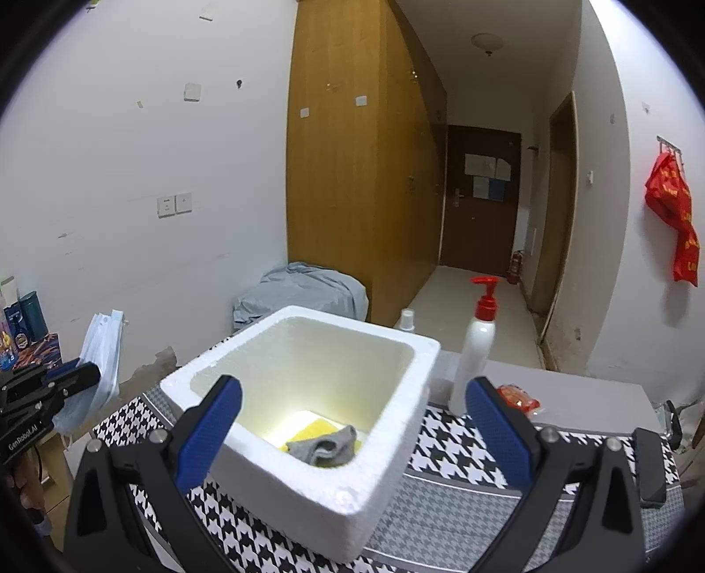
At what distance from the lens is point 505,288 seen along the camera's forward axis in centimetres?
300.7

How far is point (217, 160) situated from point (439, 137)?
8.421 ft

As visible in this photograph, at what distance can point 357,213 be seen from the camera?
4.560 feet

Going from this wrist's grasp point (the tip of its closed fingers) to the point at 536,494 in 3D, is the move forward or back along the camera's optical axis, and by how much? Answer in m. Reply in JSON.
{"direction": "back", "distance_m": 0.088}

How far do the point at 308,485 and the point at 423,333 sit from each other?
6.630 ft

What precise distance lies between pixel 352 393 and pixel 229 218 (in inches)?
47.91

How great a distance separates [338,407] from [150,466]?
0.881 ft

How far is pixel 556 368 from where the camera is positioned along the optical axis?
1363 mm

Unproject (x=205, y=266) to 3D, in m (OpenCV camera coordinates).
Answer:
(-0.699, -0.158, 1.138)

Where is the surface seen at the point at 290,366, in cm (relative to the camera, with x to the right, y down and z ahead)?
(-7.1, 7.6, 29.5)

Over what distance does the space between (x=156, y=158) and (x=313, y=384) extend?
109.3 cm

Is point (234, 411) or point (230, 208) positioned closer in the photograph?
point (234, 411)

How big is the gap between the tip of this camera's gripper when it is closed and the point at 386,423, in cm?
4.7

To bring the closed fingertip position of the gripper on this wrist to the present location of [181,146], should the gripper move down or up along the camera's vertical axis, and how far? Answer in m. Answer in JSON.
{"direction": "up", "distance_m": 0.691}

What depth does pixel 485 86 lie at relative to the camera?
241.9 centimetres

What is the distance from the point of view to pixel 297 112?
1299 mm

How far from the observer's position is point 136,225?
77.0cm

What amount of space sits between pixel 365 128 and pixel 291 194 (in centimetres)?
59.9

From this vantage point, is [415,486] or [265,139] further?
[265,139]

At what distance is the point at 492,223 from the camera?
323.7cm

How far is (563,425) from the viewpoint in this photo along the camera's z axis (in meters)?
0.290

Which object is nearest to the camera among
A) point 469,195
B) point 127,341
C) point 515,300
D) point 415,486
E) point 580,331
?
point 415,486

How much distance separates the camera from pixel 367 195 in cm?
132.8

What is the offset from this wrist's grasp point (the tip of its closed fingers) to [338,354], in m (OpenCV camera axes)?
(-0.016, 0.019, 0.144)

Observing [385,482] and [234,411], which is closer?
[234,411]

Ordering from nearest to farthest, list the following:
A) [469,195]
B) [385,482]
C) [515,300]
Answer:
[385,482]
[515,300]
[469,195]

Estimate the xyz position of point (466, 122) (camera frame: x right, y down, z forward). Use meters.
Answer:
(1.550, -2.418, 2.858)
